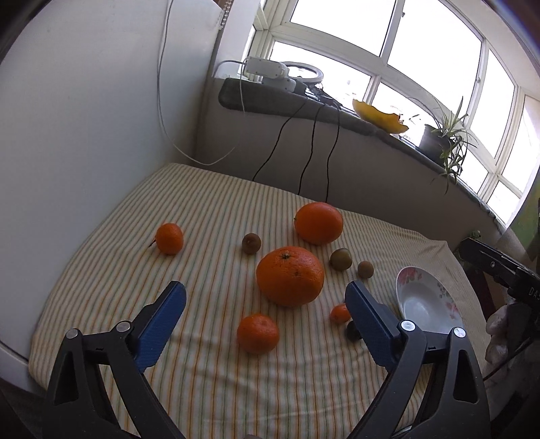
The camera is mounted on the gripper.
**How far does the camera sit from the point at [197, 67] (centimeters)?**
35.3 cm.

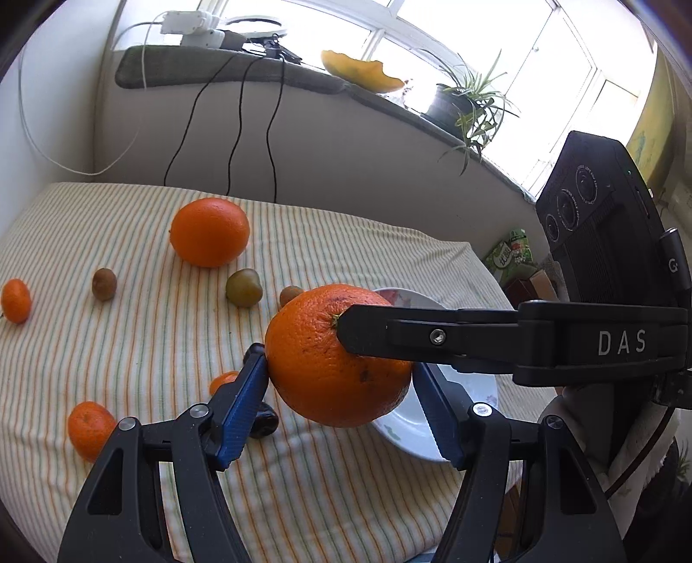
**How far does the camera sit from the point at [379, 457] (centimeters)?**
17.2 cm.

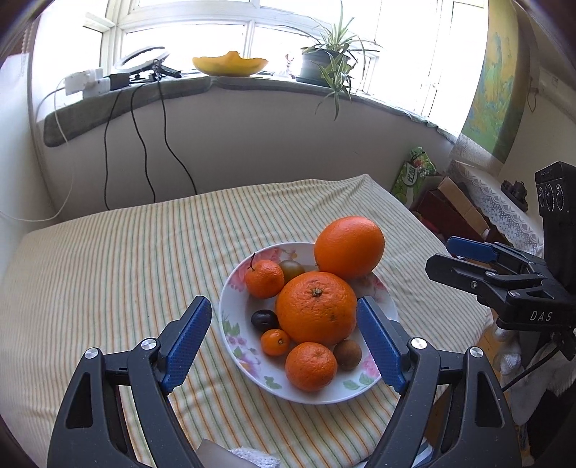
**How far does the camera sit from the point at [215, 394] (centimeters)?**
14.8 cm.

